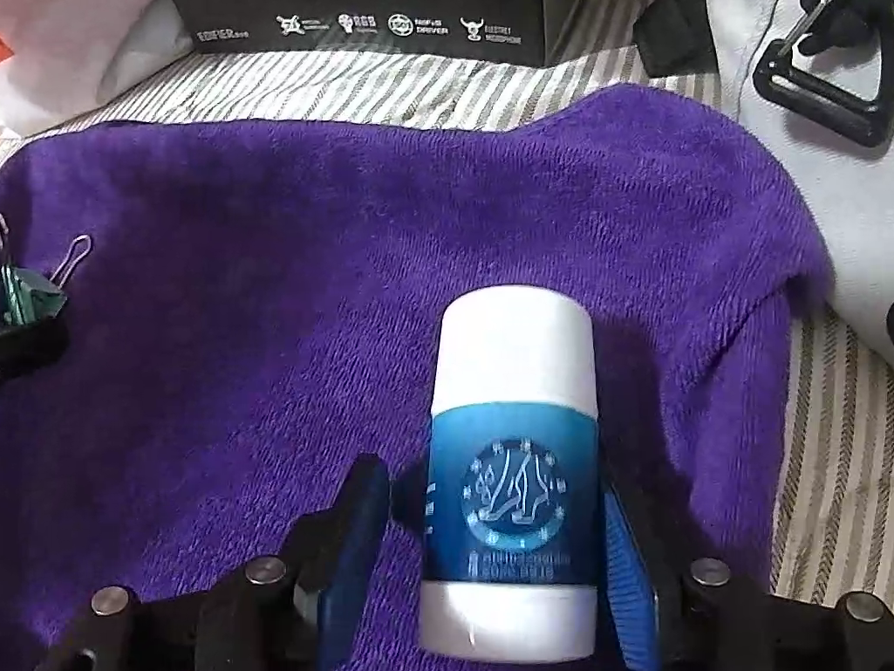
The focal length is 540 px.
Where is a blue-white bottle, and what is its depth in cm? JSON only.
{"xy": [513, 539], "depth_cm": 8.9}
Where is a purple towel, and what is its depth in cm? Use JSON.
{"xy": [266, 284], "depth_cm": 16.4}
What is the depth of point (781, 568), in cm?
11.4
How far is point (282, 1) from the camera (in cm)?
21.0
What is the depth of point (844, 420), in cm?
12.9
